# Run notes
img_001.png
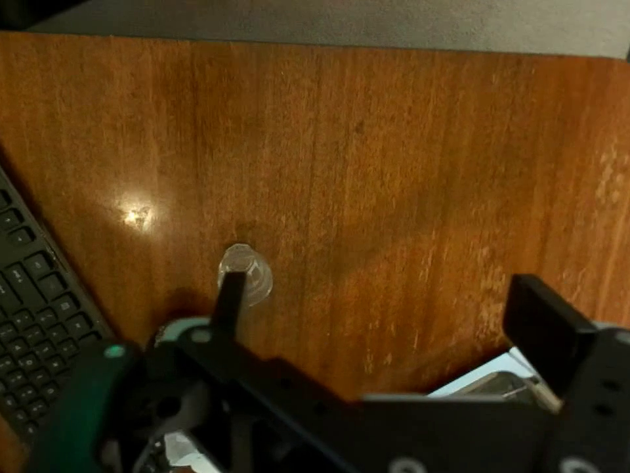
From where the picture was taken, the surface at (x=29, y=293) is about 43.9 cm away.
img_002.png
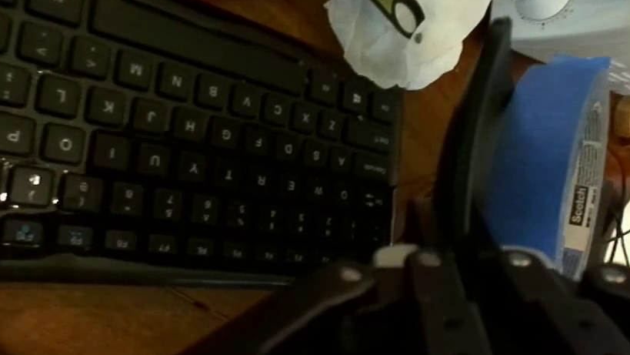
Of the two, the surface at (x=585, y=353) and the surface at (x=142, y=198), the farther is the surface at (x=142, y=198).
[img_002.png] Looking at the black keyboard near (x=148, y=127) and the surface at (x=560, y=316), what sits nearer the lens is the surface at (x=560, y=316).
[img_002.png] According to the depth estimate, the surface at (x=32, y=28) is 22.5 cm from the camera.
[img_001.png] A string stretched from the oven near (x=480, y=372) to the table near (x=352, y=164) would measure 28.1 cm.
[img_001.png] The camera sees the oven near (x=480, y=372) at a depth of 56.4 cm.
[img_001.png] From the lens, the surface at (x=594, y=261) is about 60.6 cm away.
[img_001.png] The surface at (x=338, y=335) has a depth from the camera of 55.3 cm.
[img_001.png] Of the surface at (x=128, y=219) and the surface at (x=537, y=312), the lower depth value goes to the surface at (x=537, y=312).
